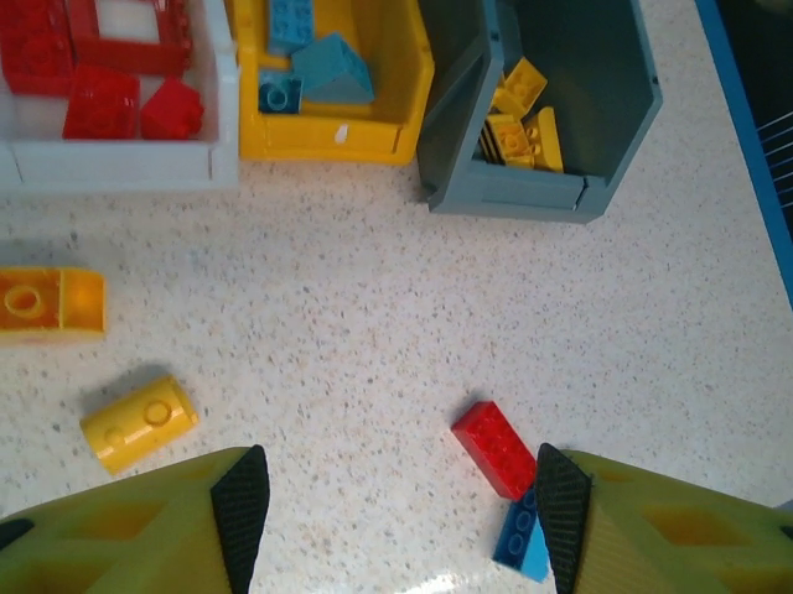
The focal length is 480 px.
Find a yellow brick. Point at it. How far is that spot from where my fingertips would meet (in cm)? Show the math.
Where the fingertips would meet: pixel (403, 473), depth ≈ 9.3 cm
Yellow brick: pixel (139, 425), depth ≈ 23.7 cm
Forward = object depth - fingertip depth = 23.7 - 9.3 = 14.4 cm
Right of the fingertips ≈ -12.9 cm
Down from the fingertips ≈ 3.0 cm
Distance = √(forward² + right² + down²) = √(14.4² + (-12.9)² + 3.0²) = 19.6 cm
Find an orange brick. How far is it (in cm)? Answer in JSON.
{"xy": [50, 301], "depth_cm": 22.7}
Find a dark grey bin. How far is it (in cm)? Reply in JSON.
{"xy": [508, 198], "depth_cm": 35.0}
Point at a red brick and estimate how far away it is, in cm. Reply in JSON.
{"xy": [496, 448], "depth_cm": 33.0}
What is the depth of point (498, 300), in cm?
38.6
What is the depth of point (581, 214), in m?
0.386
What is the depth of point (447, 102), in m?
0.324
